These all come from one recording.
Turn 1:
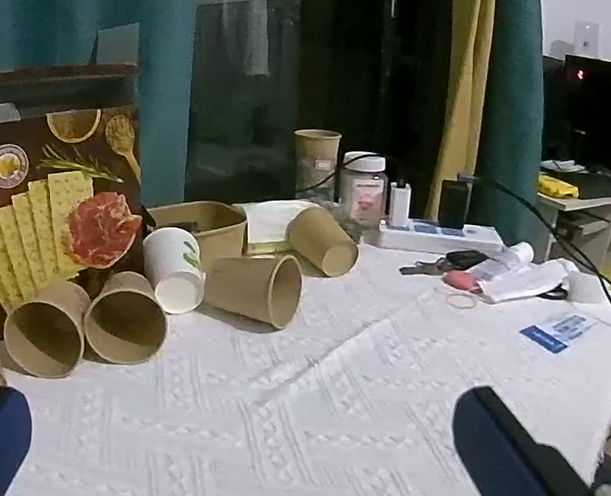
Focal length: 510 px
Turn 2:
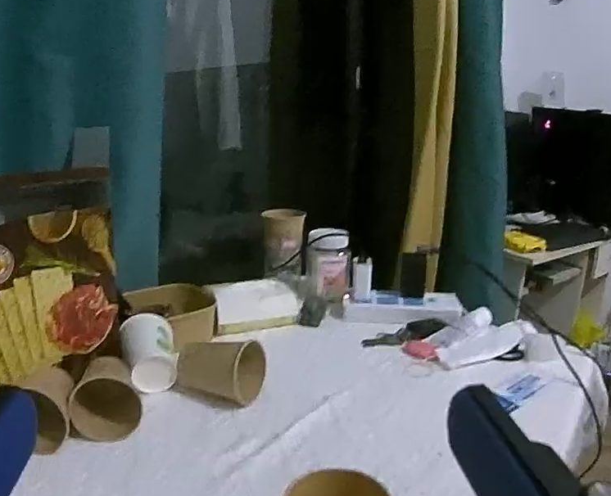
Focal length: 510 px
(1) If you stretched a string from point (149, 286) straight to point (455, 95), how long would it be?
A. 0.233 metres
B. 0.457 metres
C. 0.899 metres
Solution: C
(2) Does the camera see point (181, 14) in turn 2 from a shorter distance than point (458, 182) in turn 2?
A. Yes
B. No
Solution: B
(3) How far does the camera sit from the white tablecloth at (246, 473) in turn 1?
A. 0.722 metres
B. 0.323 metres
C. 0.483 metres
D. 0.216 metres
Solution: B
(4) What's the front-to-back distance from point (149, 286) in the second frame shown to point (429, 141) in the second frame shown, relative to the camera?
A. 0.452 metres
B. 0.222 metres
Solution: A
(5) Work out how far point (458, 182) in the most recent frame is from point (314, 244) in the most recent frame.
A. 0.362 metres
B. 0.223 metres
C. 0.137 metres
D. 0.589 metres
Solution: D
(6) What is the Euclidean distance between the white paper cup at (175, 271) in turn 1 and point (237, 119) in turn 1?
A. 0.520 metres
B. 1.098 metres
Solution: B
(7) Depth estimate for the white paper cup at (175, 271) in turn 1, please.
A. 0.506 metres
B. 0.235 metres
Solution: A
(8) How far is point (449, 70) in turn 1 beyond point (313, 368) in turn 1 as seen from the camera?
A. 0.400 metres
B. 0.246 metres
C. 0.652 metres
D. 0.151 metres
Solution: C
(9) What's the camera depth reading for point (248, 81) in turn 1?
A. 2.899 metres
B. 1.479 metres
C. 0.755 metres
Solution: B
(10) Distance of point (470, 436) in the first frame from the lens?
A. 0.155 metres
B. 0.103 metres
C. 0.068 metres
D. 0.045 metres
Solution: B
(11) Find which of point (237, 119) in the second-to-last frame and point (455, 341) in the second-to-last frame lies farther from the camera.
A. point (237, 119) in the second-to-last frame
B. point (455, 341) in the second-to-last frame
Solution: A
